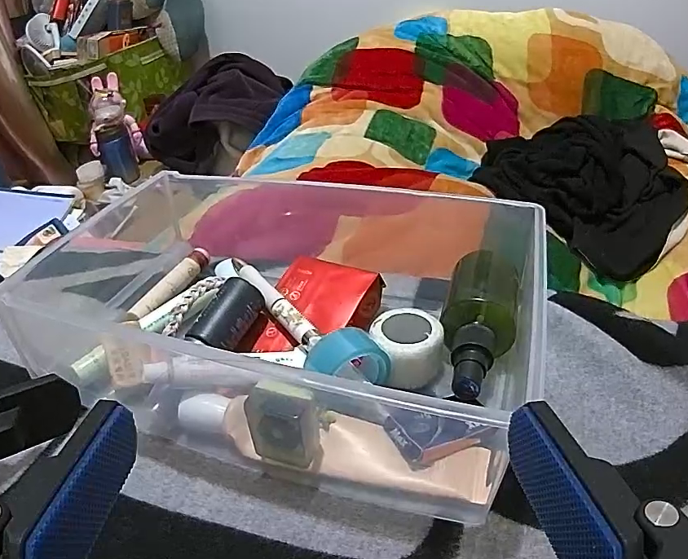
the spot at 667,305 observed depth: 0.448 m
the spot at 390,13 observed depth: 1.555 m
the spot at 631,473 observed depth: 0.192 m
